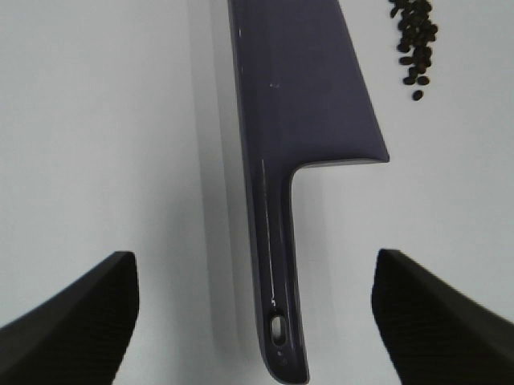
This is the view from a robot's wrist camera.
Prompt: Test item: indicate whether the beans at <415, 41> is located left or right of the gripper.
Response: Right

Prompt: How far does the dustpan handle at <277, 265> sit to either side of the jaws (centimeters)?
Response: Right: 1.8 cm

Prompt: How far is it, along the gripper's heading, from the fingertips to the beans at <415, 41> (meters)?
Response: 0.251 m

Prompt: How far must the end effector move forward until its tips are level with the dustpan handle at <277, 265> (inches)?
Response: 5.5 in

